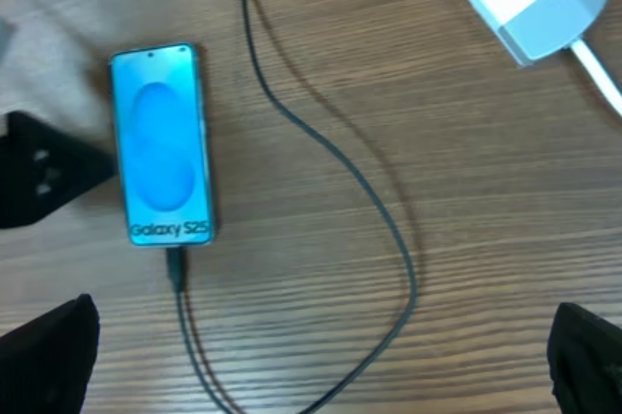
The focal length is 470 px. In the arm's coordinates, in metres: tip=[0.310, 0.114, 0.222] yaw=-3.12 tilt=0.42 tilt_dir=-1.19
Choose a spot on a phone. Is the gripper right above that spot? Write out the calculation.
Phone: pixel (152, 73)
Going straight down, the gripper lands at: (377, 191)
Error right in the picture ~ -0.163 m
Error up in the picture ~ 0.083 m
Picture right, in the arm's axes = (cos(yaw), sin(yaw)) = (cos(-3.12), sin(-3.12)) = (-1.000, -0.022)
Picture up, in the arm's axes = (-sin(yaw), cos(yaw)) = (0.022, -1.000)
Move = error right * picture right + error up * picture up = -0.163 * (-1.000, -0.022) + 0.083 * (0.022, -1.000) = (0.165, -0.079) m
Target = tip + move = (0.310, 0.114) + (0.165, -0.079) = (0.475, 0.035) m
Distance to move = sqrt(0.165**2 + (-0.079)**2) = 0.183 m
Lined up (within 0.02 m)? 0.183 >= 0.02, so no
